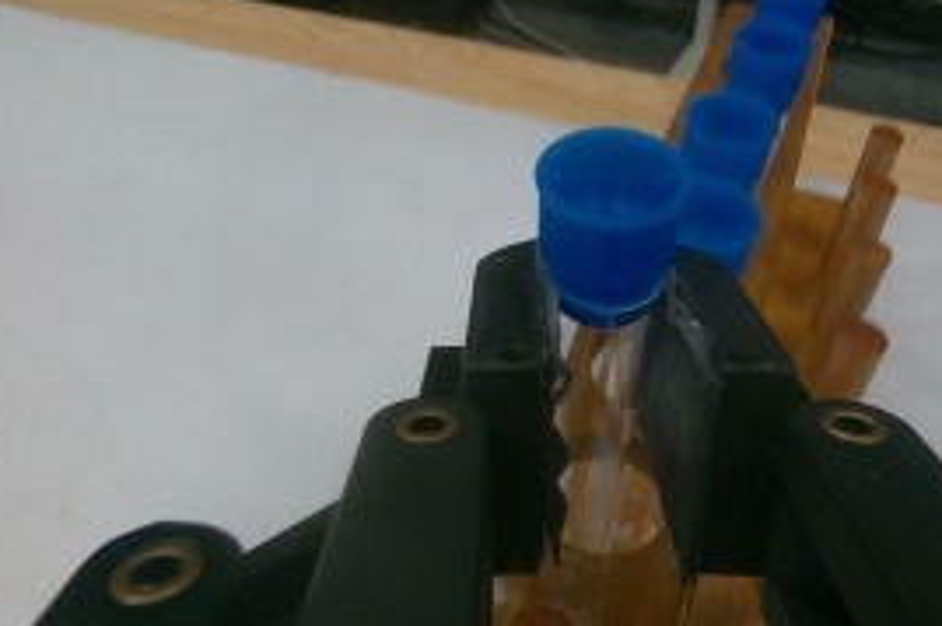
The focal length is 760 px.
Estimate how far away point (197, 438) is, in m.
0.234
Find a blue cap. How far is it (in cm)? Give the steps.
Pixel: (611, 173)
Edges: (612, 131), (612, 323)
Span in the image = 323 - 131 = 192 px
Physical span ≈ 2.0 cm
Depth = focal length * physical span / span in the image = 760 * 2.0 / 192 = 7.9 cm
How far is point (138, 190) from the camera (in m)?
0.330
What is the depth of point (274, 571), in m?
0.062
